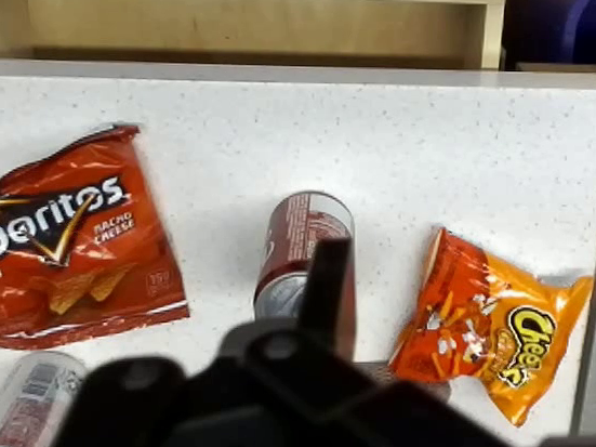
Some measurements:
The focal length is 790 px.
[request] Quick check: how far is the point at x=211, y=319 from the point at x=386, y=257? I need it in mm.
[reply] 132 mm
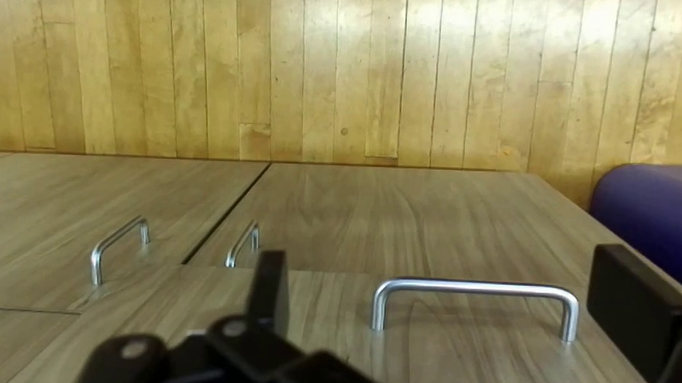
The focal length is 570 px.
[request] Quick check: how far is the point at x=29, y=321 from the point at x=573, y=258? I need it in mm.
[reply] 474 mm
